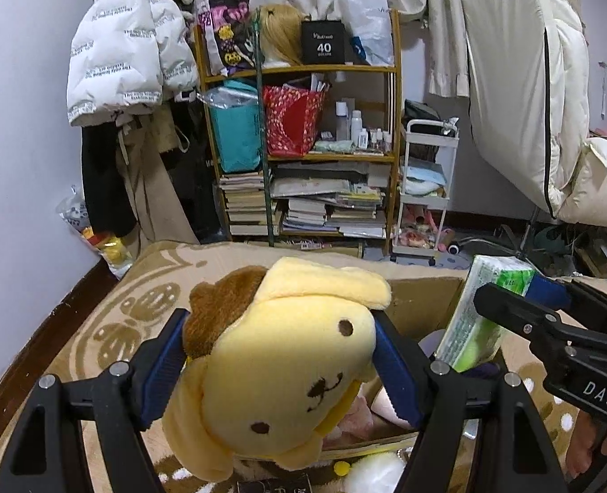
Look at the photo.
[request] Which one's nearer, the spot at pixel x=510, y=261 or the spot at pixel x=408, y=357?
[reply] The spot at pixel x=408, y=357 is closer to the camera.
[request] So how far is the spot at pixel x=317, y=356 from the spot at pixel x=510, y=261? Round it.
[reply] That's roughly 14 cm.
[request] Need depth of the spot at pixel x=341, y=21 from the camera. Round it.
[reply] Looks like 68 cm.
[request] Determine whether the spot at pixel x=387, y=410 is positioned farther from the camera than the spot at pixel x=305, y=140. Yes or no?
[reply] no
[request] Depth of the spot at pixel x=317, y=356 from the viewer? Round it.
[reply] 8 cm from the camera.
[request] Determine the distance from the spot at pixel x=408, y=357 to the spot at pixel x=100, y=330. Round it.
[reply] I'd say 46 cm.
